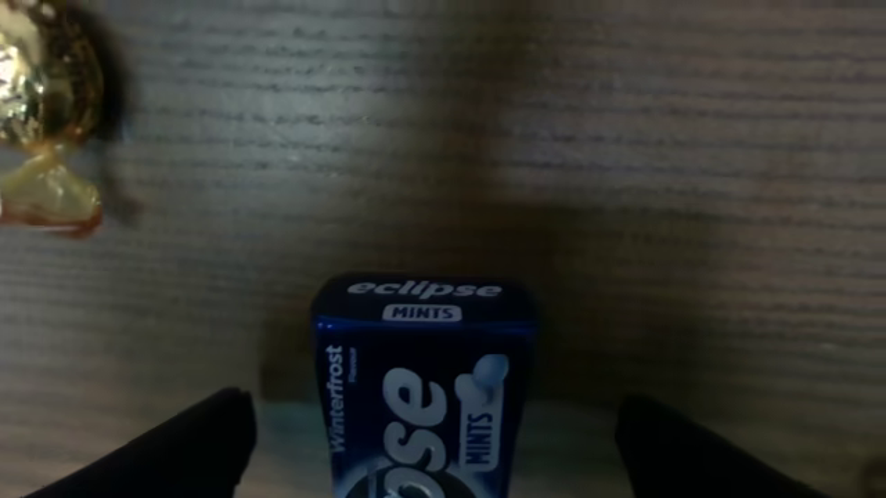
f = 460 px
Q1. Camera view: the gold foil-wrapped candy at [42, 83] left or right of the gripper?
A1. left

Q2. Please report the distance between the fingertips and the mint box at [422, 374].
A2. around 0.028 metres

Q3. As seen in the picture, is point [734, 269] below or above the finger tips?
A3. above

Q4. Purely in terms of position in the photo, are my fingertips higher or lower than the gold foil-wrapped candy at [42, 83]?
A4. lower

